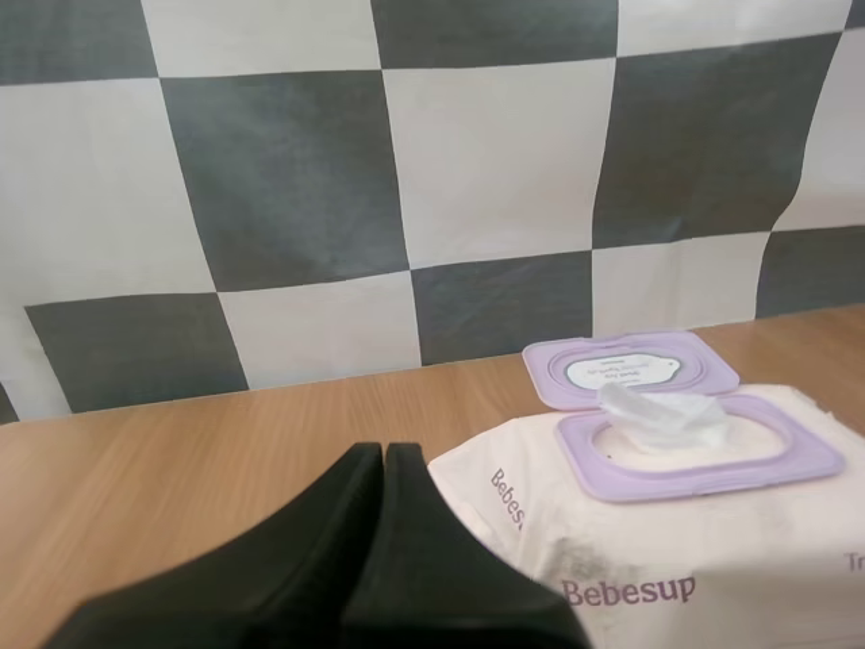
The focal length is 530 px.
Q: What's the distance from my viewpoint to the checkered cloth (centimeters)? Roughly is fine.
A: ~39 centimetres
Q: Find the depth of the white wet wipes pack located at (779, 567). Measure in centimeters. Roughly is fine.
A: ~19 centimetres
